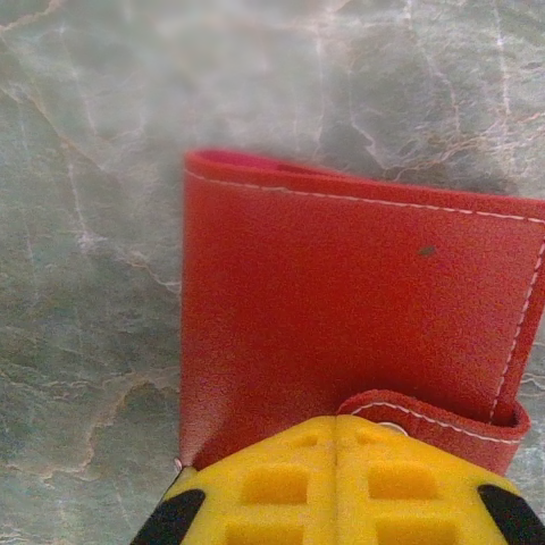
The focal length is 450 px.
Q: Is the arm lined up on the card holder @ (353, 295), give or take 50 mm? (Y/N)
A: Y
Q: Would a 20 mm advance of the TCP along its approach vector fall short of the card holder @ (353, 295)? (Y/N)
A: N
